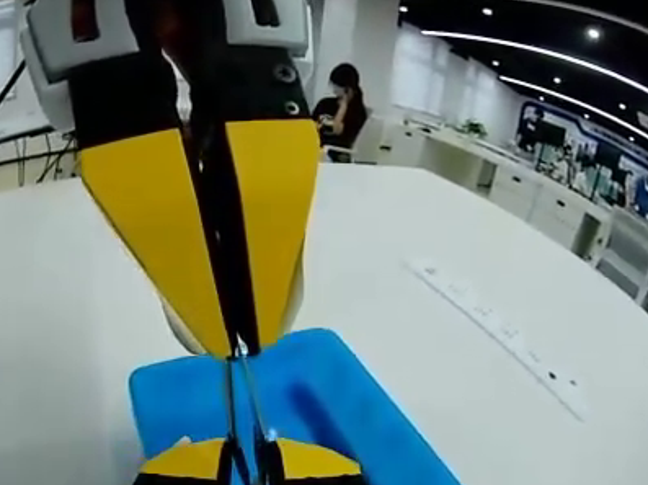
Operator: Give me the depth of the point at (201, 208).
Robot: The point at (201, 208) sits about 6 centimetres away.
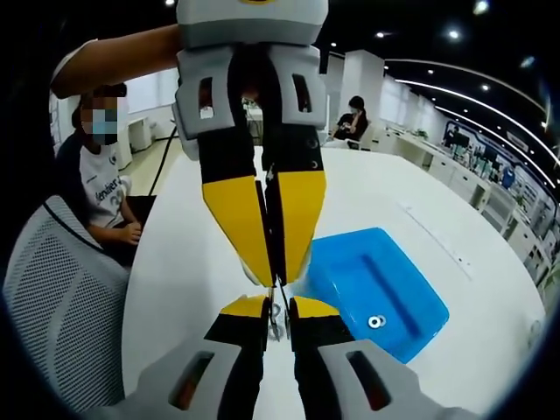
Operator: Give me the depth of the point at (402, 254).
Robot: The point at (402, 254) sits about 20 centimetres away.
